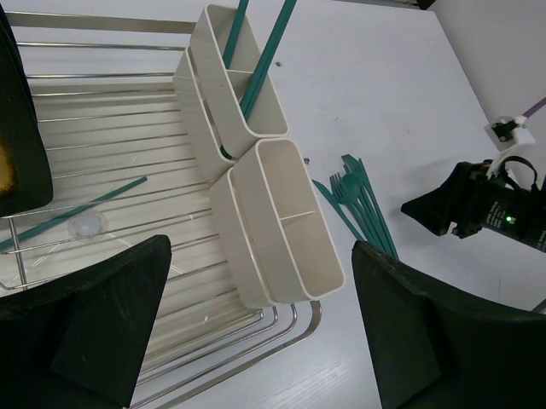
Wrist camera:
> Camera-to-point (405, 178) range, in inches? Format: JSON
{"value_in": 23.3}
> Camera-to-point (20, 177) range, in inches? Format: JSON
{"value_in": 10.1}
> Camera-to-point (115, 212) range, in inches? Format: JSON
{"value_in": 13.9}
